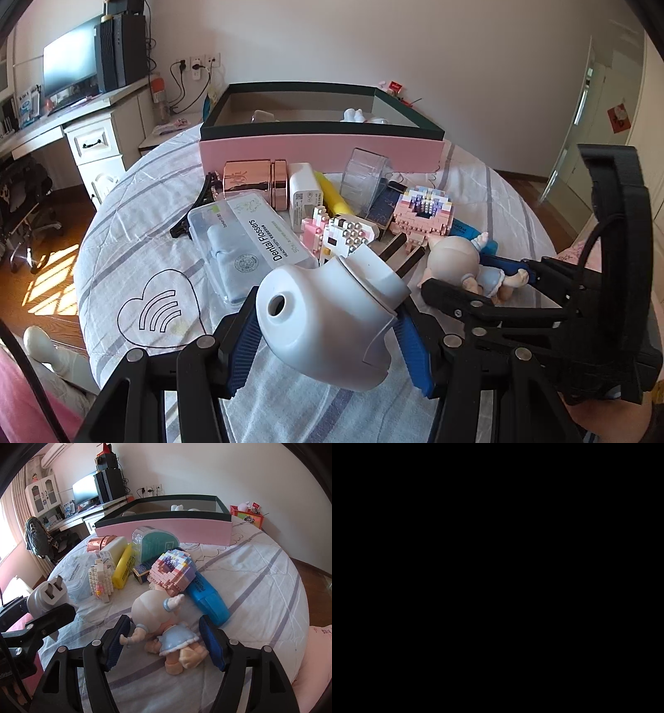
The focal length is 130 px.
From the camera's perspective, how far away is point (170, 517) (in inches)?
7.61

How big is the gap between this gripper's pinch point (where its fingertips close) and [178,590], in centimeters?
3.4

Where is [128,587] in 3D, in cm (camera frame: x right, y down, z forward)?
(-4.5, 0.3, 16.0)

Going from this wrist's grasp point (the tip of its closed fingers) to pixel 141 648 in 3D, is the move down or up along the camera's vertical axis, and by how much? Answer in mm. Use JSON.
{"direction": "down", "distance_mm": 20}

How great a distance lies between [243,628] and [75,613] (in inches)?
6.34

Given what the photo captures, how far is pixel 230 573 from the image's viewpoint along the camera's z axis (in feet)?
0.496

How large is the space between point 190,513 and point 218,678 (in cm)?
21.7

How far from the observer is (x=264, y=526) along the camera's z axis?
1017 millimetres

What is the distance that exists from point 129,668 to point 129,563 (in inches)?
5.43

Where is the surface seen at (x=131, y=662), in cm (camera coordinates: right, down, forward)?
(-2.7, 6.7, 9.4)

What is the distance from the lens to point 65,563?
0.245m

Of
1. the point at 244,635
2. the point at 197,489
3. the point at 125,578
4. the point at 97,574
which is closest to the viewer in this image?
the point at 244,635

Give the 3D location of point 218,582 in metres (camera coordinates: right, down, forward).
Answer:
(0.067, -0.004, 0.145)

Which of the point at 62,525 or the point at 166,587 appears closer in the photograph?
the point at 166,587

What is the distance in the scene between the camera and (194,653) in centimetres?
7.9

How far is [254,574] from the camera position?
14.4cm

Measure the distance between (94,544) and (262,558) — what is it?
290mm

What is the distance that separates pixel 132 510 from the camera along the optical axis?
0.366m

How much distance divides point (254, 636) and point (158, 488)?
1.499 m

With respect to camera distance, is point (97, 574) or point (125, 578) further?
point (125, 578)

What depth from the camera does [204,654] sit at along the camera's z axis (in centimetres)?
8.1

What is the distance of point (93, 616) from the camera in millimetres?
133

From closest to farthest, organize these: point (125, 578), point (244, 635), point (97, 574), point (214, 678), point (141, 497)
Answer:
1. point (214, 678)
2. point (244, 635)
3. point (97, 574)
4. point (125, 578)
5. point (141, 497)

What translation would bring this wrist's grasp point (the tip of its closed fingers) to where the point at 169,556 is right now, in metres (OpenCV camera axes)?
(0.006, -0.070, 0.016)

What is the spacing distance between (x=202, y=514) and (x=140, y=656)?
0.208 m

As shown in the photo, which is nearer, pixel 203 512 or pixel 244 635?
pixel 244 635

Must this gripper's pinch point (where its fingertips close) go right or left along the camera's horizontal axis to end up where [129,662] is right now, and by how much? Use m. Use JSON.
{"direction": "left", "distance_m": 0.031}
